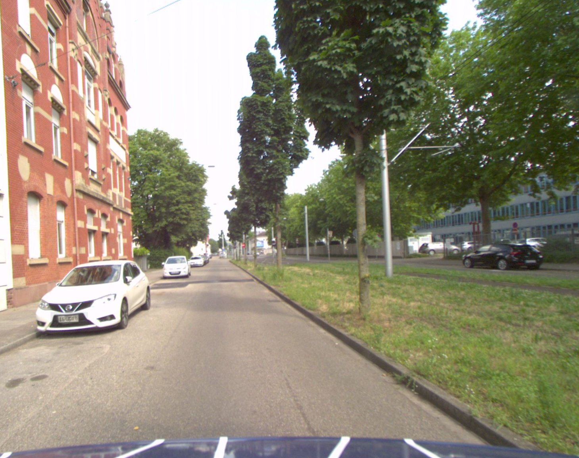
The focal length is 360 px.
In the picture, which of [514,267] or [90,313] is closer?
[90,313]

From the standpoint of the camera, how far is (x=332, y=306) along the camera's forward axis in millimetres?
9926

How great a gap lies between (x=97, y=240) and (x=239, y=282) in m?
7.70

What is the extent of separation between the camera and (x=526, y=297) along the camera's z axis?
34.7 feet

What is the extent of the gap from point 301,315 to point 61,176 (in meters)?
11.6

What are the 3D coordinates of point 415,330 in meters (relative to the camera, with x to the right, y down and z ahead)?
(2.15, 1.84, 6.86)

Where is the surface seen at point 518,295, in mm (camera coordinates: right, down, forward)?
(5833, 1812, 10717)

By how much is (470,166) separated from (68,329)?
3002 cm

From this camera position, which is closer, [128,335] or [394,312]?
[128,335]

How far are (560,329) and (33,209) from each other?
14793 mm

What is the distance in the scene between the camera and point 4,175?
9.67 metres

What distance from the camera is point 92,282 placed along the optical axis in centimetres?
927

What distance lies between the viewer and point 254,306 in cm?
1105

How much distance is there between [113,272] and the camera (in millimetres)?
8148

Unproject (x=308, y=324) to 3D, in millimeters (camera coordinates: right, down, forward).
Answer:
(334, 2209, 8419)

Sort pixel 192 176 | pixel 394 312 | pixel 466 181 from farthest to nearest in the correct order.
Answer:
pixel 192 176, pixel 466 181, pixel 394 312

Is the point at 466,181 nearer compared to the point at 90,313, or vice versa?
the point at 90,313

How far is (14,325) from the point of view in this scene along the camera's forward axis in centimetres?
778

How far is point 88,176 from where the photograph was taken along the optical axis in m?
16.6

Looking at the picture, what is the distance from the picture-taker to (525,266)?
2090cm

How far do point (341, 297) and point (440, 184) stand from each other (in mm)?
25398

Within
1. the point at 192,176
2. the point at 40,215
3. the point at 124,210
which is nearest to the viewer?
the point at 40,215

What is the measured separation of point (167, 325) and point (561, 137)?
25313 mm
